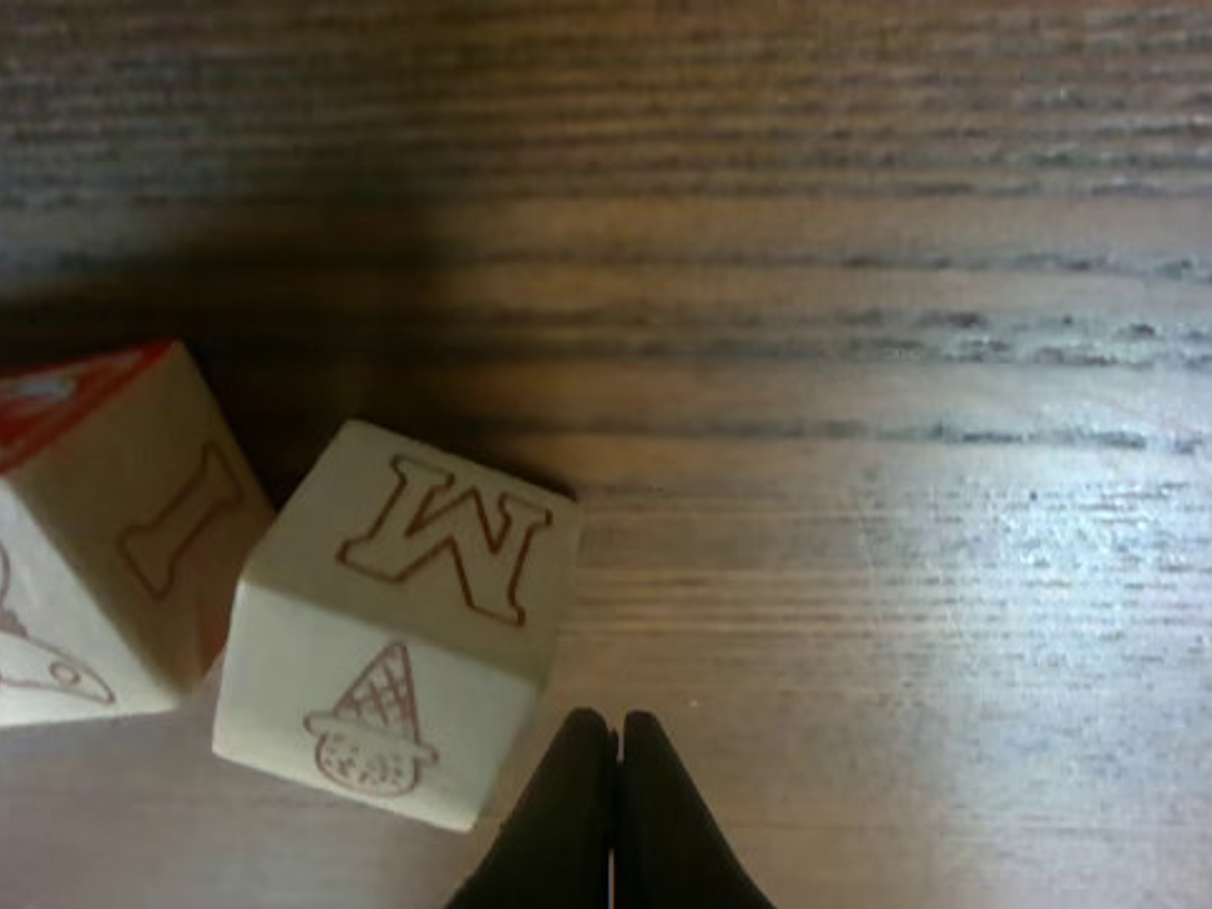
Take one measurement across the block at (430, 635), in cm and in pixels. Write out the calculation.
True size ≈ 3.1 cm
Opposite edges: (243, 573), (547, 674)
Apparent size = √((547 − 243)² + (674 − 573)²) = 320 px
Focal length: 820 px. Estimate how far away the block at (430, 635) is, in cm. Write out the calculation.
Distance = focal length × true size ÷ apparent size = 820 × 3.1 ÷ 320 = 7.9 cm
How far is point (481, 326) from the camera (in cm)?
9.2
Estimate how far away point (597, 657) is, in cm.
11.8
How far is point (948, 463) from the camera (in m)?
0.096
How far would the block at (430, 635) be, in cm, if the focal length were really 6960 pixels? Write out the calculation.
Distance = focal length × true size ÷ apparent size = 6960 × 3.1 ÷ 320 = 67.4 cm
